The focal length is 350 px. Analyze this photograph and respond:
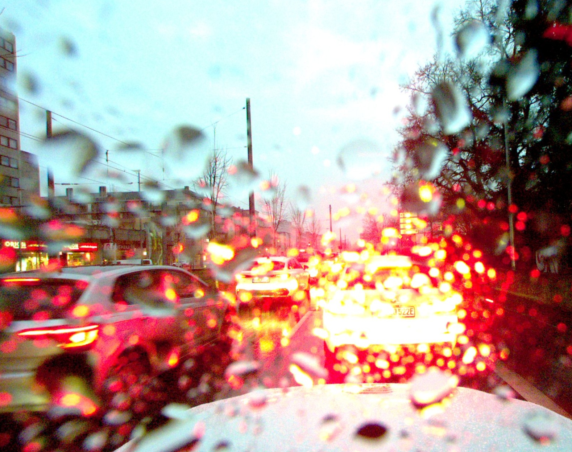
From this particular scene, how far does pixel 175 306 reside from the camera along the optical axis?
15.0 feet

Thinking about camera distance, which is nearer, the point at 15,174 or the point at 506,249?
the point at 506,249

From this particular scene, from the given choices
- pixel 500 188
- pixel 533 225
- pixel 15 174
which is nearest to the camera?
pixel 533 225

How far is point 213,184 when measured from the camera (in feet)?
48.6

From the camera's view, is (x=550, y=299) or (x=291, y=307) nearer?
(x=550, y=299)

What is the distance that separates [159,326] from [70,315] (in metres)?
0.99

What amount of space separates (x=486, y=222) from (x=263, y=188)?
50.1 feet

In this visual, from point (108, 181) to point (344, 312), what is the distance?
26733mm

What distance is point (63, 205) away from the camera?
119 feet

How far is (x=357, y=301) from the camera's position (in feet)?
13.8

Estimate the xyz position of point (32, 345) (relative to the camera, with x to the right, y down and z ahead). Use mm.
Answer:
(-1918, 929, 3158)

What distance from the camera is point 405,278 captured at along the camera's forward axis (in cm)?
411

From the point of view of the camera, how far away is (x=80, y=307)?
3.42 metres

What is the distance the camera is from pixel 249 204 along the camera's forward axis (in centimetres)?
2003

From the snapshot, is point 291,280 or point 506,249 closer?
point 291,280

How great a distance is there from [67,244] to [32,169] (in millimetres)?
30738

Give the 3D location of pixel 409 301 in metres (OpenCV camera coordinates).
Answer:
(1.51, 0.91, 4.06)

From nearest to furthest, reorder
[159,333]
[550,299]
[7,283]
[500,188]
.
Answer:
[7,283] < [159,333] < [550,299] < [500,188]

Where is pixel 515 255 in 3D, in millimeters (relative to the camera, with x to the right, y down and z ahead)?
(9071, 1127, 12406)

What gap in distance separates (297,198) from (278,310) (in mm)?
24884

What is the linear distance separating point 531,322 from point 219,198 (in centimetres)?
1235

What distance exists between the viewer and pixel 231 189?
15139 millimetres

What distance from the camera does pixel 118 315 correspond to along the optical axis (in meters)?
3.65
